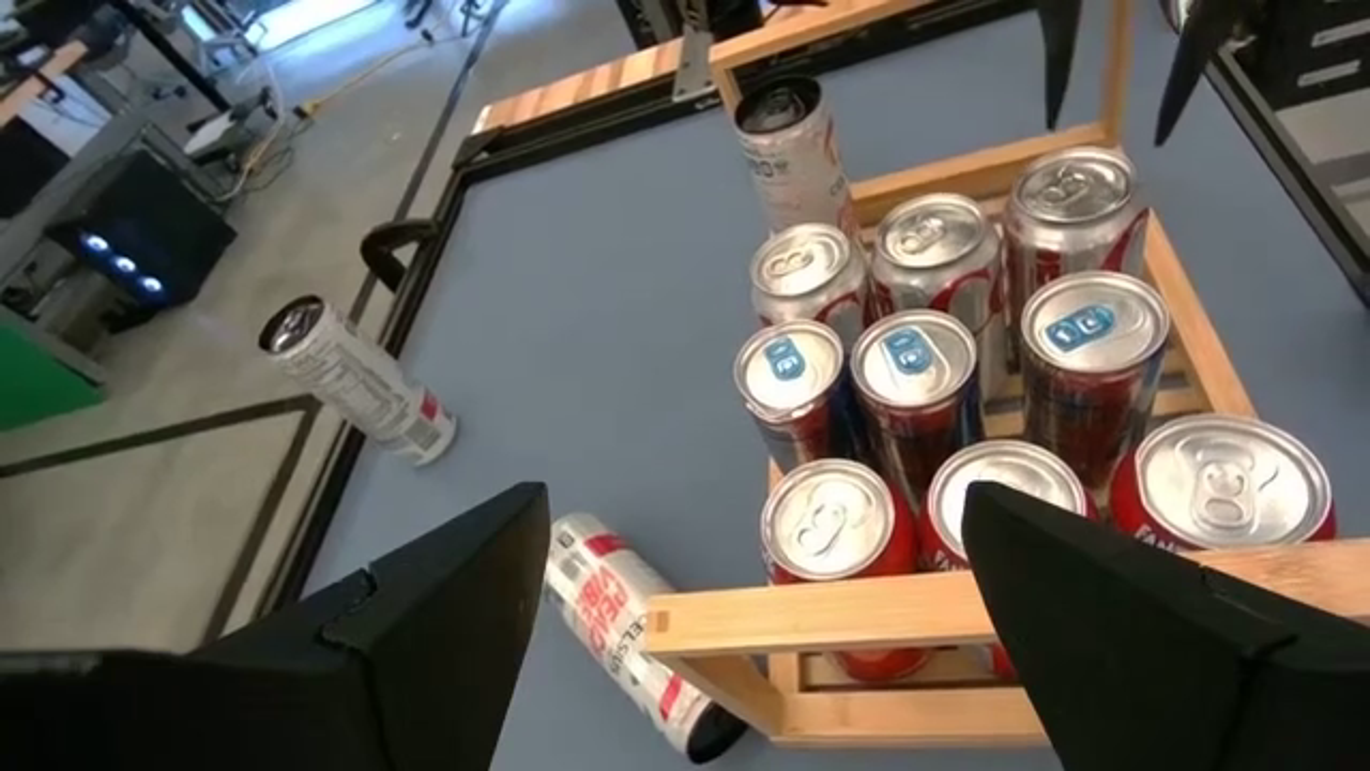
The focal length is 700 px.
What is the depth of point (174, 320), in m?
3.070
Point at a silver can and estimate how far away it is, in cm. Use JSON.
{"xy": [938, 255], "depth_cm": 34.4}
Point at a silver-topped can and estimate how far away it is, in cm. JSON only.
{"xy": [1221, 485], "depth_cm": 23.5}
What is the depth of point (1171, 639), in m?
0.065
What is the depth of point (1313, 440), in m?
0.351
